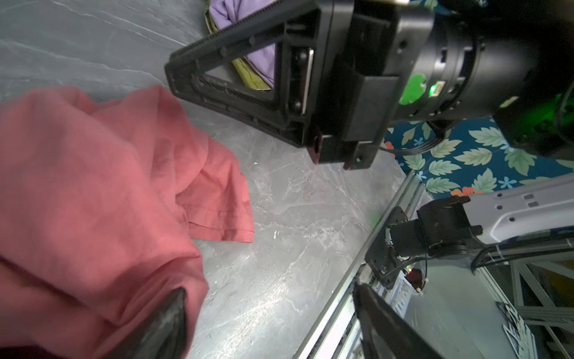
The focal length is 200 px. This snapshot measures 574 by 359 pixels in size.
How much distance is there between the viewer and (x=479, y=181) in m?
0.541

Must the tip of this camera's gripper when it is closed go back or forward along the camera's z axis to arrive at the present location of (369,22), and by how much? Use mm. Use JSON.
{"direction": "back", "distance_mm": 18}

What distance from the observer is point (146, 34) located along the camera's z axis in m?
0.324

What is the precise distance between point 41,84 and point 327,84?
326mm

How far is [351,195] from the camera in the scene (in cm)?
43.4

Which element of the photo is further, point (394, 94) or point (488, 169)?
point (488, 169)

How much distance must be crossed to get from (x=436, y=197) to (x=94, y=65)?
844 millimetres

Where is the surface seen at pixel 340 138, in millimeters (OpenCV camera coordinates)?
(30, -19, 92)

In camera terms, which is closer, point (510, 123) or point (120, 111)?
point (510, 123)

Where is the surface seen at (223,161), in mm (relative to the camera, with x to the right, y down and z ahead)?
(-70, -25, 269)

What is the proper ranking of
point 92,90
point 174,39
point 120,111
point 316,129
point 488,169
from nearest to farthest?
point 316,129
point 120,111
point 92,90
point 174,39
point 488,169

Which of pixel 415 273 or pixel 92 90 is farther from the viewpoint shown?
pixel 415 273

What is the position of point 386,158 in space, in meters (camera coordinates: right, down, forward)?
(0.324, -0.064, 0.582)

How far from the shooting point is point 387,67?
0.072 m

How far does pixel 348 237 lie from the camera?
15.01 inches

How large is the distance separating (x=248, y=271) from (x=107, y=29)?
0.384 meters

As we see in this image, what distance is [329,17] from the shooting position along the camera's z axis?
7.8 centimetres

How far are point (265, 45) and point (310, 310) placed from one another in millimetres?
310

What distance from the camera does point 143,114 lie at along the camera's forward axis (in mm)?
195

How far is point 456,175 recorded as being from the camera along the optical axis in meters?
0.569

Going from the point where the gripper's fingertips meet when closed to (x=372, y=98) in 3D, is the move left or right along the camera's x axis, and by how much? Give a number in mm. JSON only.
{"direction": "right", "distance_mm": 39}

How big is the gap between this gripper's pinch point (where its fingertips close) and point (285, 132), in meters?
0.081

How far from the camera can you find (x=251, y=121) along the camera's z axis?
0.375 feet

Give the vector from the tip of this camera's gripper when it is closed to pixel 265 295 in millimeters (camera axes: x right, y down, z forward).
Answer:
(-13, 90, 170)

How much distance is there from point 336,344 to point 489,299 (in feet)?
1.979

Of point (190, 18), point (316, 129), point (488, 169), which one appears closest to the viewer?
point (316, 129)

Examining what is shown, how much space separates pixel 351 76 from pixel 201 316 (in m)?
0.254
